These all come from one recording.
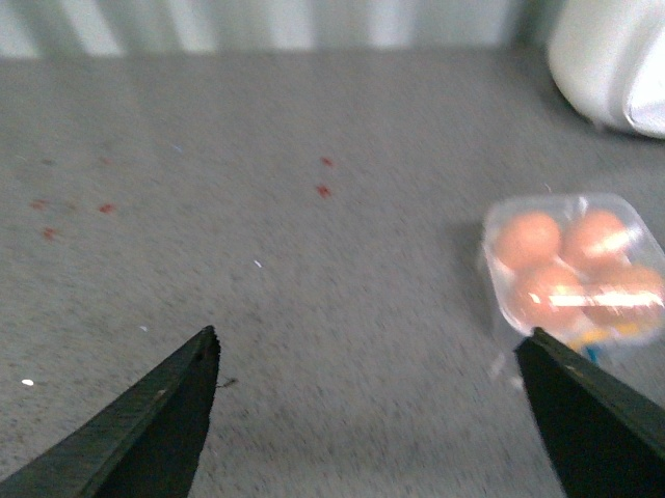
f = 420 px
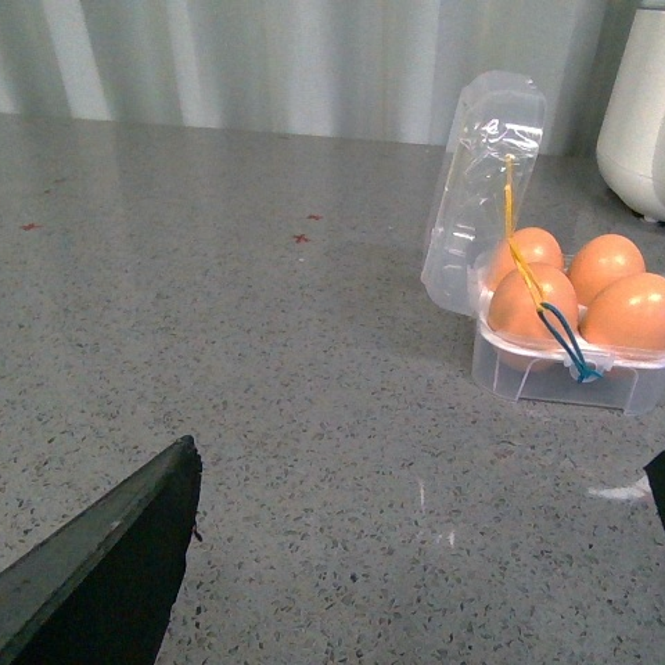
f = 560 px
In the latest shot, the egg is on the right.
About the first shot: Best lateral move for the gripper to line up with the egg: right.
